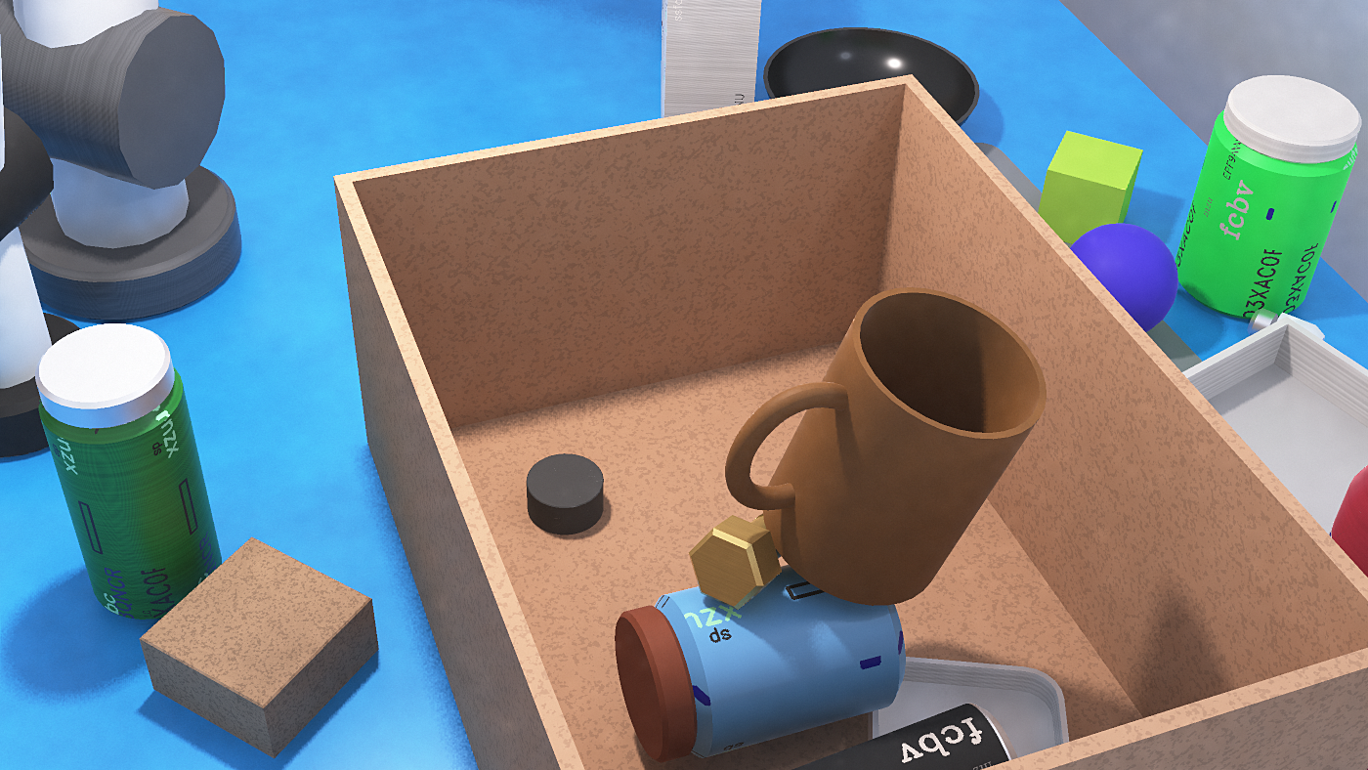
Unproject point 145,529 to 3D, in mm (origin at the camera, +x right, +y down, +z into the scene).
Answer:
(-241, 64, 735)

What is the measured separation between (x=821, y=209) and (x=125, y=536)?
1.271ft

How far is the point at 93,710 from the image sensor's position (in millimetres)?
740

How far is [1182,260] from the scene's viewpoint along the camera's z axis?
38.96 inches

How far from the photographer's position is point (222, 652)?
2.363 feet

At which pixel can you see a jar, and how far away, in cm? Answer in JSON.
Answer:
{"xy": [128, 467], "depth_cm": 71.0}

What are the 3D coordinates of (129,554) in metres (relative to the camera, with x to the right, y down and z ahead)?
(-0.251, 0.077, 0.743)

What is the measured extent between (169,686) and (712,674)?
253 mm

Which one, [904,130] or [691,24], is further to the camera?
[691,24]

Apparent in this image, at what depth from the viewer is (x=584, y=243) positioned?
0.832 meters

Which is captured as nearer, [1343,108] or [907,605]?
[907,605]

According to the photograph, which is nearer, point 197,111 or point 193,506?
point 193,506

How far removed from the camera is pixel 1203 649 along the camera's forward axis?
693 millimetres

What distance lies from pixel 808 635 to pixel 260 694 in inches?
9.29

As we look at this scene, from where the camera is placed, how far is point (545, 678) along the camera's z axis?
0.548 metres

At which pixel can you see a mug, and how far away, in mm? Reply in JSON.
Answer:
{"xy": [883, 460], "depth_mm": 625}

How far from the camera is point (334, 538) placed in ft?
2.701

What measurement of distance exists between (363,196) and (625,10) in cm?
51.8

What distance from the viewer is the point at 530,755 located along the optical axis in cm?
57.5
